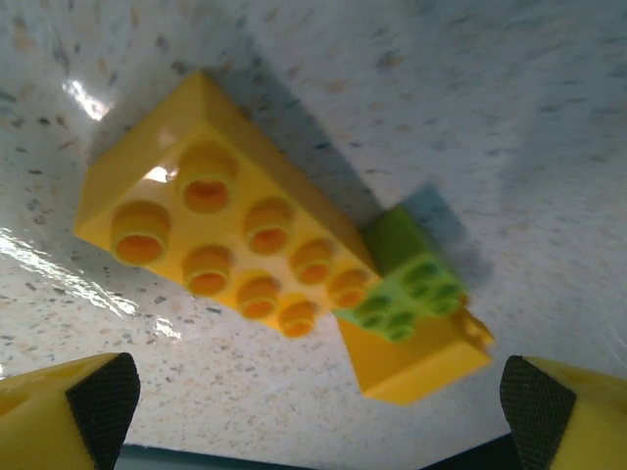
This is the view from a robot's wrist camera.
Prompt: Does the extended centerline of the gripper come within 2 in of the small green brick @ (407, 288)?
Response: Yes.

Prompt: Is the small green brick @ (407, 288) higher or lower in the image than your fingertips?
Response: In the image, the small green brick @ (407, 288) appears higher than the fingertips.

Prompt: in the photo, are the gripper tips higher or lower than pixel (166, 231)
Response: In the photo, the gripper tips appear lower than pixel (166, 231).

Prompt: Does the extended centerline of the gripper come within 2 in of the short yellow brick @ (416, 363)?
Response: Yes.

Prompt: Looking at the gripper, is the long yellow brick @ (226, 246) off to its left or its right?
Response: For the long yellow brick @ (226, 246), it's left.

